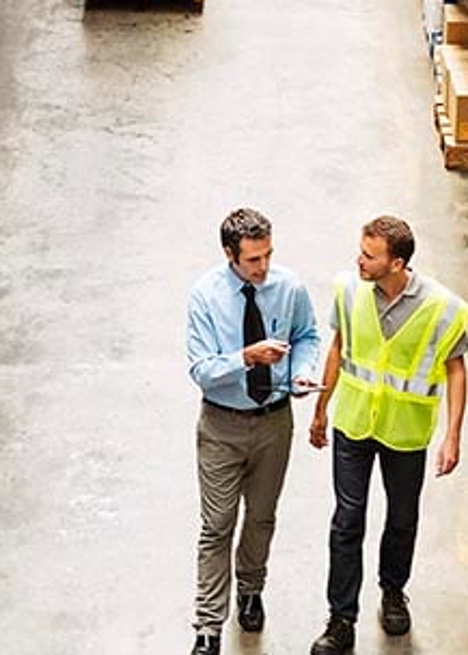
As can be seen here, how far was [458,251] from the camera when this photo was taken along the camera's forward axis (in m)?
12.7

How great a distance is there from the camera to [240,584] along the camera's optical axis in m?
9.58

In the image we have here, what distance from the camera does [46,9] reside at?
15862mm

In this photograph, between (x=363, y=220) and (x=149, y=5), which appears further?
(x=149, y=5)

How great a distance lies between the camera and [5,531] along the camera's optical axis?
10.2 metres

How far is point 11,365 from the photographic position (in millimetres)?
11587

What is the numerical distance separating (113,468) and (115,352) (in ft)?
3.56

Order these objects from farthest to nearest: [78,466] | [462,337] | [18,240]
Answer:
[18,240], [78,466], [462,337]

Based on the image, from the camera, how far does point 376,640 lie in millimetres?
9554

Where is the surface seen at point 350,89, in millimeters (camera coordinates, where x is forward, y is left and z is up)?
(14734, -681, 1394)

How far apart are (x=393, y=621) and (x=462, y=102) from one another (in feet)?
14.4

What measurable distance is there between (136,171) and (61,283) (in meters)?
1.41

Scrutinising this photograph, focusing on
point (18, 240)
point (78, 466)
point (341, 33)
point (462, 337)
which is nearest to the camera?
point (462, 337)

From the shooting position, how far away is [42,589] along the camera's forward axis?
9.83 meters

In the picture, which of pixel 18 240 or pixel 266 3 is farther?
pixel 266 3

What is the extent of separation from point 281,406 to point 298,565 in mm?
1151

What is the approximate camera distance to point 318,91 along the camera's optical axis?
14.7 metres

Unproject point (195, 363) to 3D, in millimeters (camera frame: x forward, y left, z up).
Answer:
(8867, 137, -125)

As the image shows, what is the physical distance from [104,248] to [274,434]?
3713 millimetres

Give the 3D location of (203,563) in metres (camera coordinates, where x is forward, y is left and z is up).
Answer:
(9.20, 0.11, -0.86)

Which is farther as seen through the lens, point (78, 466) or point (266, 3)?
point (266, 3)

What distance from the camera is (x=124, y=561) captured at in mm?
10017

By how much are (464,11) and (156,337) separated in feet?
11.1
